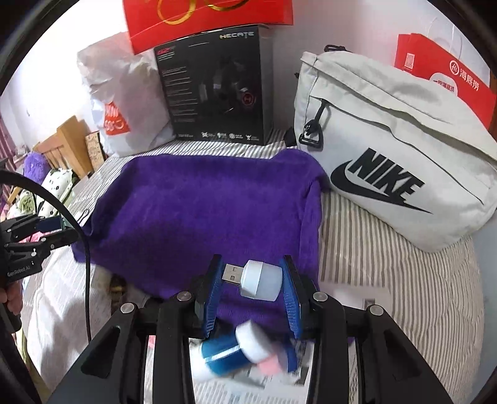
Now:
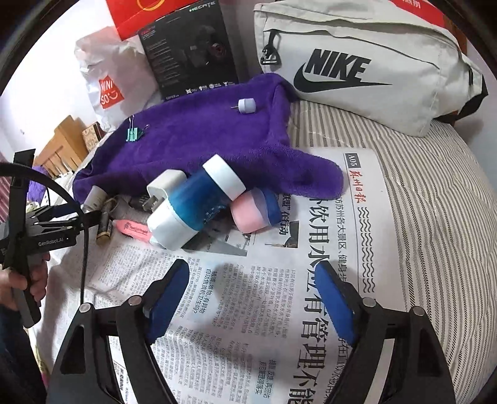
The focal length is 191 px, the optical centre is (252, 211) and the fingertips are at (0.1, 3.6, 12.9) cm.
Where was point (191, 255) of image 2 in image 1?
[217, 380]
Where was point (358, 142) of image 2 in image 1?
[379, 273]
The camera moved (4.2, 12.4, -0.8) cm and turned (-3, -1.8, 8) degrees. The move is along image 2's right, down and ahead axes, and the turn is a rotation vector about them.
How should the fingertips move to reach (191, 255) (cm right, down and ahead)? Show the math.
Match in image 1: (217, 380)
Lens distortion: too large to triangulate
Depth: about 14.4 cm
Right of the camera: about -4.9 cm
Down from the camera: about 3.5 cm
From the fingertips = (right, down, depth) - fingertips = (-4.9, 3.5, 14.4) - (0.1, 3.6, 12.9) = (-5.0, -0.1, 1.5) cm
Would closing now pinch that exact spot? maybe
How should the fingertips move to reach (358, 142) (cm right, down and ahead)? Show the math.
Match in image 1: (379, 273)
Lens distortion: too large to triangulate
Depth: about 19.1 cm
Right of the camera: about 12.5 cm
Down from the camera: about -8.1 cm
From the fingertips = (right, down, depth) - fingertips = (12.5, -8.1, 19.1) - (0.1, 3.6, 12.9) = (12.4, -11.7, 6.2) cm
Would closing now pinch that exact spot? no
